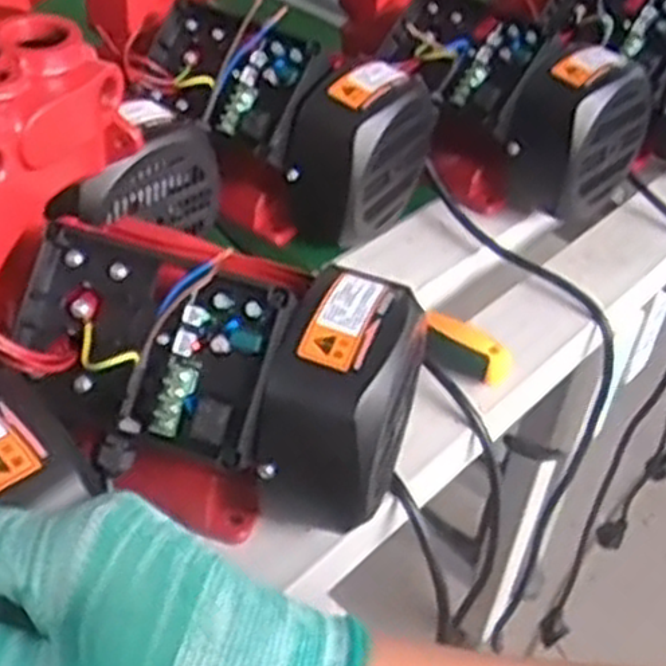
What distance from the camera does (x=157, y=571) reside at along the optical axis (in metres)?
0.29

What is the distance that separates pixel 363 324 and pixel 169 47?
12.89 inches

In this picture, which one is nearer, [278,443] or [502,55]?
[278,443]

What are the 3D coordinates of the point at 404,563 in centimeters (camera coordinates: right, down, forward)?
(9.9, 31.6, 134.1)

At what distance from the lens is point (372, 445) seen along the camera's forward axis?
444 millimetres

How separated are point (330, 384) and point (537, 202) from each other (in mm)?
353

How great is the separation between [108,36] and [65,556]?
484 millimetres

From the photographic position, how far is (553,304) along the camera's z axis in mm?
691

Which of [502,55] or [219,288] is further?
[502,55]

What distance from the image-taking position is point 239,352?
1.437 ft

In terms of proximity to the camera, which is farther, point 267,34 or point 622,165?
point 622,165

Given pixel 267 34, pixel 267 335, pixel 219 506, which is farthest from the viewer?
pixel 267 34

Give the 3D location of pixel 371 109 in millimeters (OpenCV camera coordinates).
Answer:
(25, -148, 637)

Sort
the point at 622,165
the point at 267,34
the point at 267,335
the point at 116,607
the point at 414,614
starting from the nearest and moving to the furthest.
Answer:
1. the point at 116,607
2. the point at 267,335
3. the point at 267,34
4. the point at 622,165
5. the point at 414,614

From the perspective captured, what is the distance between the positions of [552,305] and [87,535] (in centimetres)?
46.8

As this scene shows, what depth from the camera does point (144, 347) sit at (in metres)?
0.45

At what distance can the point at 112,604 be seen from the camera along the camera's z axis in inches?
11.17

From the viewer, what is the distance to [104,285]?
0.47 m

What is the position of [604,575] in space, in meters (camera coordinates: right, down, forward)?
(0.398, 0.354, 1.427)

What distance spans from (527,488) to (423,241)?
1.485 feet

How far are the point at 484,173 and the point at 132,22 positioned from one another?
28.2 cm

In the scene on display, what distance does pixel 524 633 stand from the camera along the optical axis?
1.30 m

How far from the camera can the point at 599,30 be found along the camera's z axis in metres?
0.80
